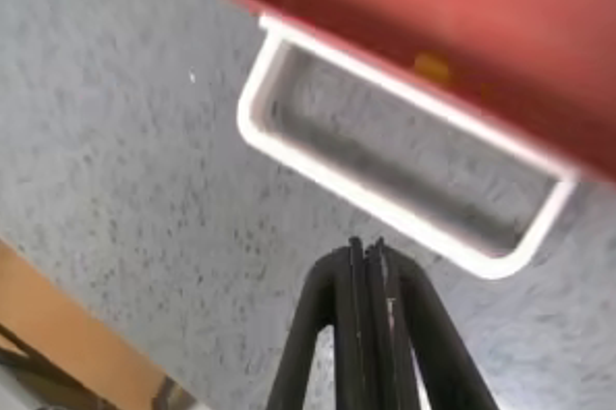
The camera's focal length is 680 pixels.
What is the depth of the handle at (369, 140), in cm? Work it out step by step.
Real size ≈ 14.9 cm
Edge pixels: (248, 78), (547, 231)
Apparent size = √((547 − 248)² + (231 − 78)²) = 336 px
Distance from the camera = focal length × real size / apparent size = 680 × 14.9 / 336 = 30.2 cm
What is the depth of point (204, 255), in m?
0.37
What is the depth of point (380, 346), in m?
0.10
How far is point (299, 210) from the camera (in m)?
0.34
